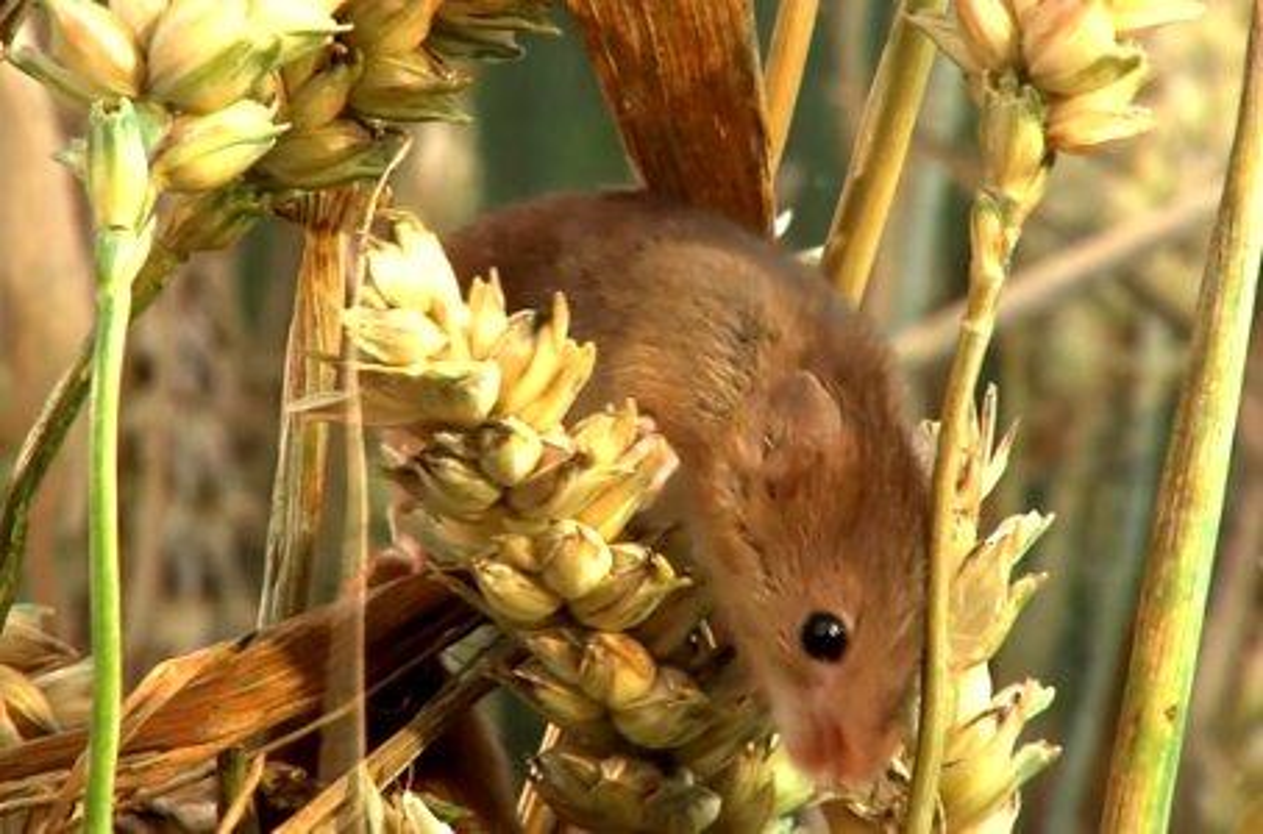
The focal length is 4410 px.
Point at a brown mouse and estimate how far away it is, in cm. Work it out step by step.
Location: (755, 443)
Edges: (605, 198), (899, 738)
Span in pixels = sqrt((899 - 605)^2 + (738 - 198)^2) = 615 px
Actual span ≈ 3.7 cm
Depth = focal length * actual span / span in pixels = 4410 * 3.7 / 615 = 26.5 cm
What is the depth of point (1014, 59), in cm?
17.9
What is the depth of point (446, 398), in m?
0.182
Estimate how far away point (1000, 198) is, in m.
0.177
